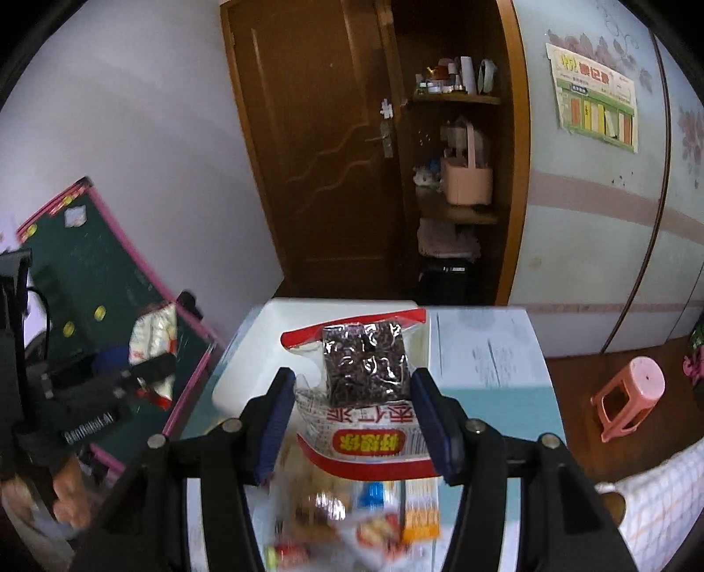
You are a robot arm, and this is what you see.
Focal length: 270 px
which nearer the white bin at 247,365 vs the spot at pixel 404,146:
the white bin at 247,365
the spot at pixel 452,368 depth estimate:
43.4 cm
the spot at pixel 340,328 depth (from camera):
13.0 cm
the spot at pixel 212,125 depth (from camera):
98.3 cm
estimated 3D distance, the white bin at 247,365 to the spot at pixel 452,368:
35.8 cm
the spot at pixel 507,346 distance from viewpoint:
44.5 cm
